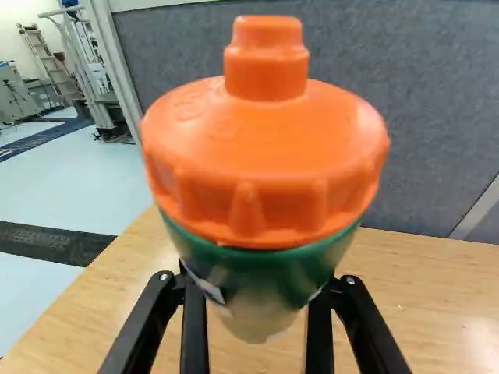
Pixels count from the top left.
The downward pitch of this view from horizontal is 34°.
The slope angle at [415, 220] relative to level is 89°.
